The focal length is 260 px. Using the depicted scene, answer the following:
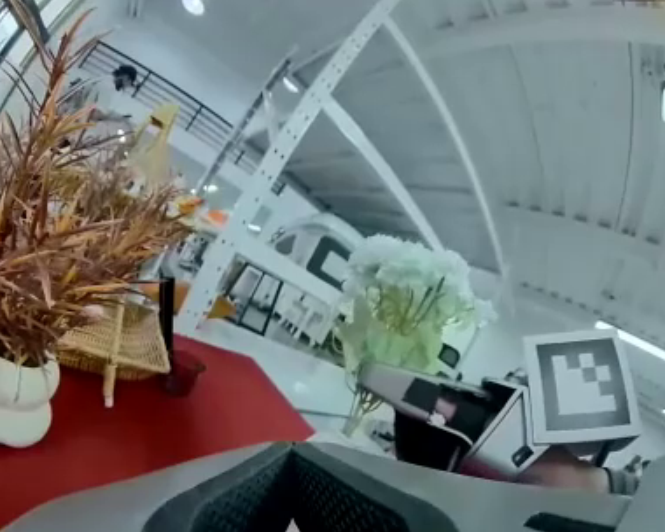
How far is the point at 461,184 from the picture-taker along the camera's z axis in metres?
1.33

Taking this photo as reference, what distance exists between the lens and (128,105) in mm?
3653

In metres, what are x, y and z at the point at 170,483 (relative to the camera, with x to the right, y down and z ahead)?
(-0.047, 0.065, 0.053)

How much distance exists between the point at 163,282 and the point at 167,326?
0.07 metres

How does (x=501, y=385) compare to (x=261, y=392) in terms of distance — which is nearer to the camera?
(x=501, y=385)

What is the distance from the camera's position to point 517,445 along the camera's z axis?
0.11 metres

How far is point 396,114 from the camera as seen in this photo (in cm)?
113.5

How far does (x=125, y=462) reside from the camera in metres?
0.15

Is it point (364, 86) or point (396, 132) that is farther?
point (396, 132)

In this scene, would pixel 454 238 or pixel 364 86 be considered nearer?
pixel 364 86

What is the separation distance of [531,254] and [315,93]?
3.58m

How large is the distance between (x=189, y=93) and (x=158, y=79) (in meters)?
0.66

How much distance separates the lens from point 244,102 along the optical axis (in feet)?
15.88

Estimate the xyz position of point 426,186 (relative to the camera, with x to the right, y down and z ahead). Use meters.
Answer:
(0.541, -0.463, 1.532)

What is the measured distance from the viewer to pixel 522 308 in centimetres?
388.5

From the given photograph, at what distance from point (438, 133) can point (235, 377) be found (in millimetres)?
1208

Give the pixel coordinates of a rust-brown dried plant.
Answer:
(16, 233)

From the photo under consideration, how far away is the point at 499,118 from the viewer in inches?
73.82
